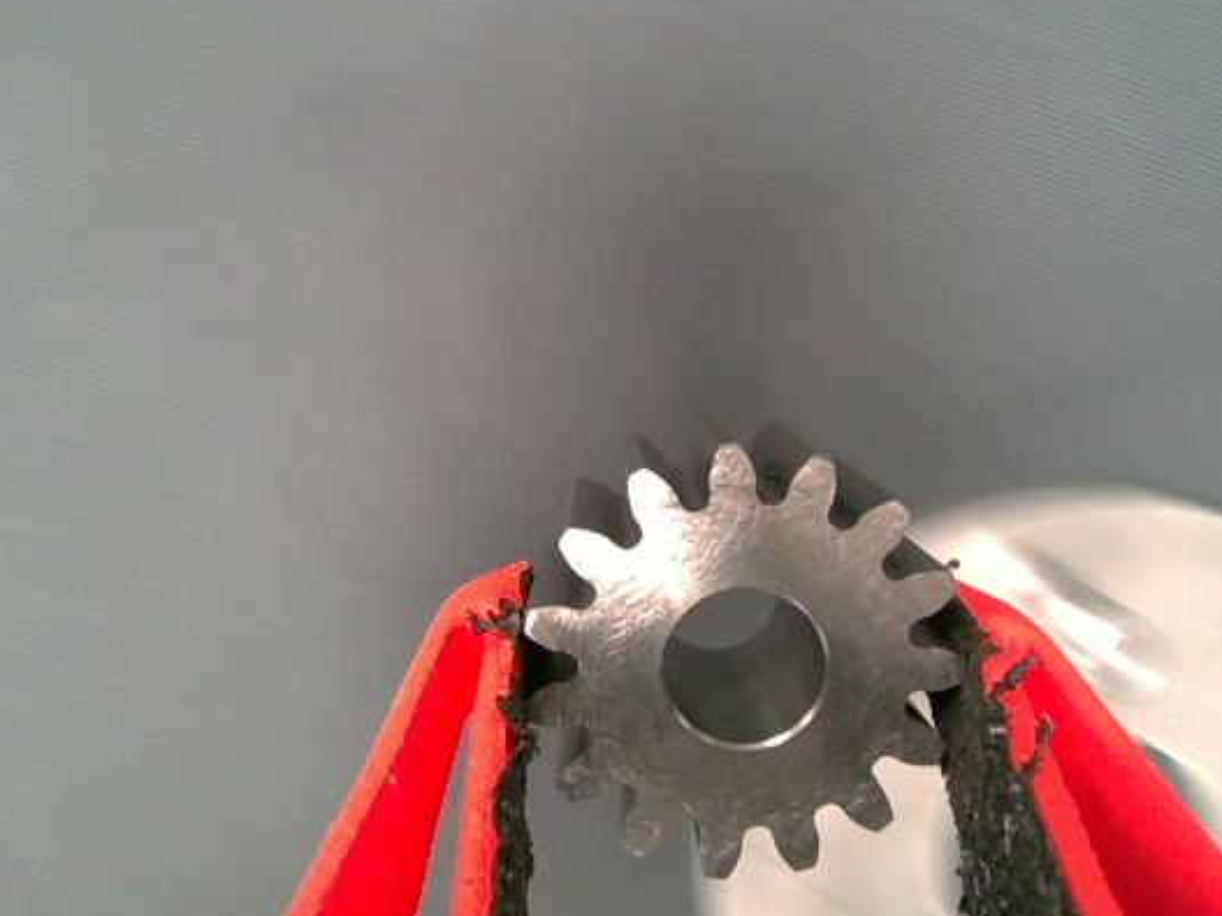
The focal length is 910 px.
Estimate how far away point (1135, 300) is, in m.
0.164
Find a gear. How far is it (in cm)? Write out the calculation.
Pixel: (761, 729)
Edges: (726, 443), (757, 825)
Span in pixels = √((757 − 726)² + (825 − 443)²) = 383 px
Actual span ≈ 3.7 cm
Depth = focal length × actual span ÷ span in pixels = 910 × 3.7 ÷ 383 = 8.8 cm
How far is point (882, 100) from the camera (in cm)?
15.7
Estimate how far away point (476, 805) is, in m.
0.068
